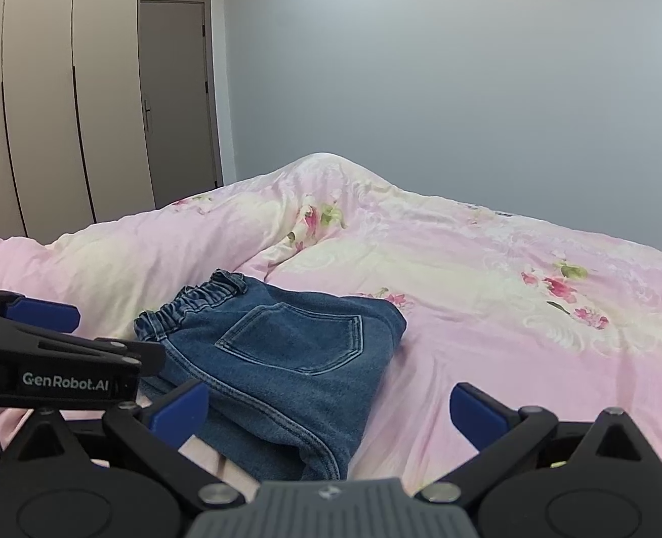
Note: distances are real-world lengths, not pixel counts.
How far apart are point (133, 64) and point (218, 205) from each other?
1800 millimetres

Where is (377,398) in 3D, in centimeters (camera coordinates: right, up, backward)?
(5.2, -14.4, -40.6)

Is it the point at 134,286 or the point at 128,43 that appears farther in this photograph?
the point at 128,43

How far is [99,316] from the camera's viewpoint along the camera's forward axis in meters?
0.444

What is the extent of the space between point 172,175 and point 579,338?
9.950 ft

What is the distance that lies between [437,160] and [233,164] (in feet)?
6.620

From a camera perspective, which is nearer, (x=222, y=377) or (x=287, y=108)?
(x=222, y=377)

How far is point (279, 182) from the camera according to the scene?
0.981 meters

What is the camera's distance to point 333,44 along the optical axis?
2.199m

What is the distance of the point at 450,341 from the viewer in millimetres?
487

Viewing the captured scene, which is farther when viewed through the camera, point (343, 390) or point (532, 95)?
point (532, 95)

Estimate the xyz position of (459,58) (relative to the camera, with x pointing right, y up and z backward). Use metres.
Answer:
(0.675, 1.131, -1.718)

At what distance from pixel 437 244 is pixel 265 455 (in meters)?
0.576

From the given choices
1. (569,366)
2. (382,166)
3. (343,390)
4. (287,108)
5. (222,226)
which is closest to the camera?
(343,390)

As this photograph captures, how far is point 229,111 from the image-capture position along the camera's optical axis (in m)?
3.137

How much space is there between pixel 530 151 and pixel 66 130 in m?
2.472

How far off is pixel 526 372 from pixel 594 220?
1591 millimetres

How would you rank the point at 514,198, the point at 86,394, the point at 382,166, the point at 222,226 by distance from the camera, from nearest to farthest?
1. the point at 86,394
2. the point at 222,226
3. the point at 514,198
4. the point at 382,166

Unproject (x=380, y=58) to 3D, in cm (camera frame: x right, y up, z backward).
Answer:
(29.5, 127.0, -202.2)

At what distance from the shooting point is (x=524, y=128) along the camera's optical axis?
163.1 centimetres

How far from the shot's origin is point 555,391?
37.9 centimetres

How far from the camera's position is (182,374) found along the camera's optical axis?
1.190 ft

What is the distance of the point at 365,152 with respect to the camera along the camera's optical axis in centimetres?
233.6
